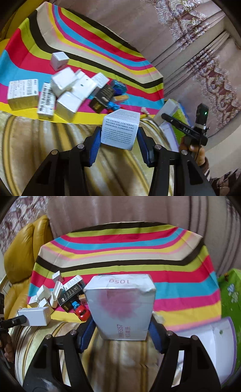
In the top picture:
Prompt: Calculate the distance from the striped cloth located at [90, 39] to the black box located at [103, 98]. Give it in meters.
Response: 0.479 m

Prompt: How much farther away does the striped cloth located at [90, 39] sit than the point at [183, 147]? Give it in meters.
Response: 0.260 m

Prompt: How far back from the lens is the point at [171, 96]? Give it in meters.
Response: 1.102 m

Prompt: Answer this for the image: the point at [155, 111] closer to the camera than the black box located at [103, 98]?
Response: no

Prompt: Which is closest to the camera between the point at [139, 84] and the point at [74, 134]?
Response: the point at [74, 134]

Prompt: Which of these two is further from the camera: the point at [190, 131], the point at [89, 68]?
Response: the point at [89, 68]

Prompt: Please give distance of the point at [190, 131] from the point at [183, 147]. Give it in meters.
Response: 0.068 m

